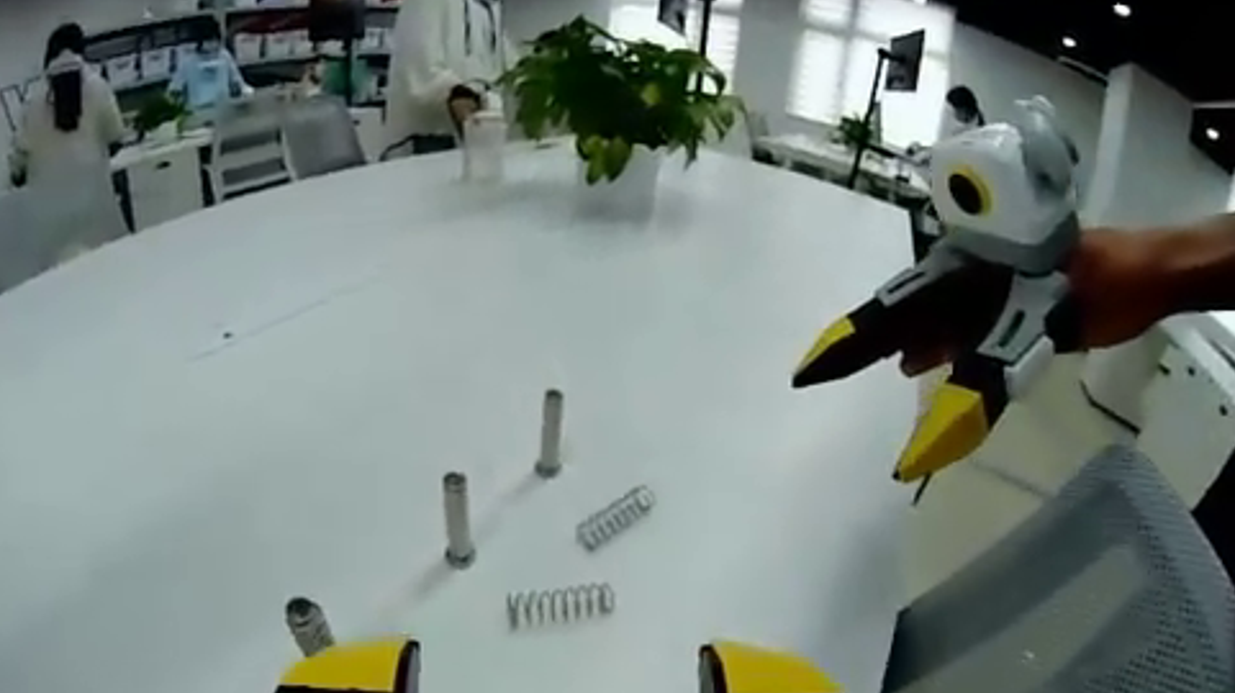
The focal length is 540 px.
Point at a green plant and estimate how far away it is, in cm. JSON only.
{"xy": [596, 85], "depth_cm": 72.5}
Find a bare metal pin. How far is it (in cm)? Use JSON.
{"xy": [460, 553], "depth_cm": 27.1}
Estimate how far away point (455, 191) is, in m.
0.947
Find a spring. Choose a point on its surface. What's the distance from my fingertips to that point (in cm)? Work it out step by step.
Where the fingertips would meet: at (584, 653), depth ~ 11.6 cm
Spring: at (573, 604), depth ~ 26.2 cm
Ahead = object depth - fingertip depth = 26.2 - 11.6 = 14.6 cm
Right of the fingertips ~ -0.1 cm
Down from the fingertips ~ 4.5 cm
Total distance = sqrt(ahead**2 + right**2 + down**2) = sqrt(14.6**2 + (-0.1)**2 + 4.5**2) = 15.3 cm
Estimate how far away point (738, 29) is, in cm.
440.3
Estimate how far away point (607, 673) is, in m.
0.230
